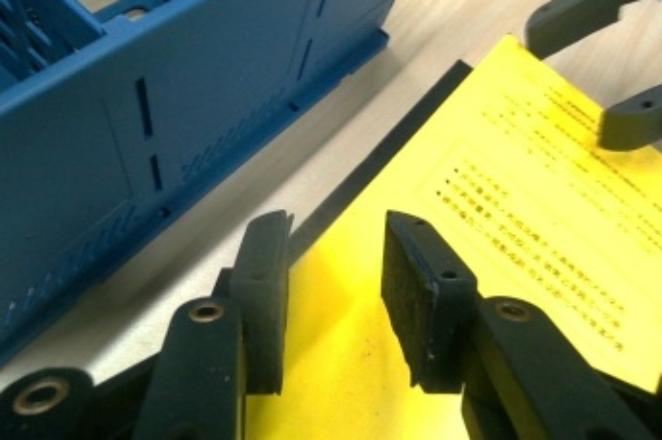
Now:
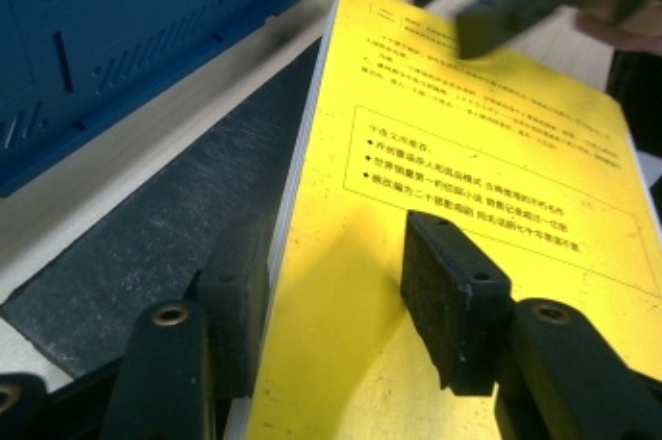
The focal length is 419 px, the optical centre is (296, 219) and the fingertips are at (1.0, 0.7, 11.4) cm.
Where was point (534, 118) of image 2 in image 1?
[644, 219]
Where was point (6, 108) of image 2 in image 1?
[107, 219]
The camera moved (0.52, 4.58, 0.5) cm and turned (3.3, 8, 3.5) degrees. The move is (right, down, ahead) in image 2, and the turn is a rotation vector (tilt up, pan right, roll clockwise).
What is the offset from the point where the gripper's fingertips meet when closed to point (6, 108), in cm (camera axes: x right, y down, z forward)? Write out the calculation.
In image 1: (107, 219)
Lens distortion: small
Corrected for the turn = (107, 219) rotated by (-3.3, -8, -3.5) degrees = (32, 259)
Disparity in y = 259 - 108 = 151 px
Pixels from centre = 259 - 219 = 40 px
Depth = (focal length * move down - pixels from centre * move ahead) / disparity = (419 * 4.58 - 40 * 0.5) / 151 = (1919.02 - 20) / 151 = 1899.02 / 151 = 12.6 cm
Right of the camera = (x - centre x) * depth / focal length = (6 - 296) * 12.6 / 419 = -8.7 cm
Down from the camera = (y - centre y) * depth / focal length = (108 - 219) * 12.6 / 419 = -3.3 cm
From the fingertips = (right, down, depth) - fingertips = (-8.7, -3.3, 12.6) - (1.0, 0.7, 11.4) = (-9.7, -4.0, 1.2) cm
Between the fingers? no
